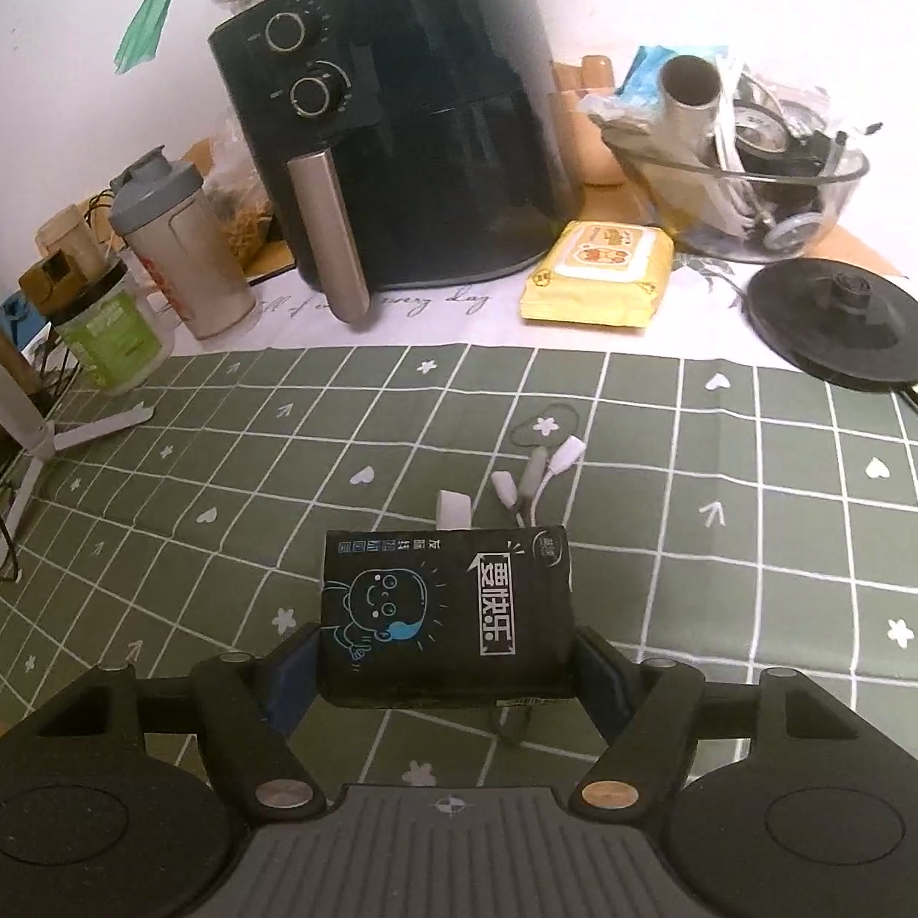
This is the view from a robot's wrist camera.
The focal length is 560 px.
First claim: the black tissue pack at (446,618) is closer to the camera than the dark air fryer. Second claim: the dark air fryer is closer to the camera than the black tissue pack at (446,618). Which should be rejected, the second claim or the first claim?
the second claim
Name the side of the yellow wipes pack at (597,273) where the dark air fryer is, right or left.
left
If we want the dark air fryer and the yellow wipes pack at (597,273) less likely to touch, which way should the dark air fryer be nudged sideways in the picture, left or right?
left
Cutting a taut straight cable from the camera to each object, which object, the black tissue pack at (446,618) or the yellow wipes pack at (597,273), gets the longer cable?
the yellow wipes pack
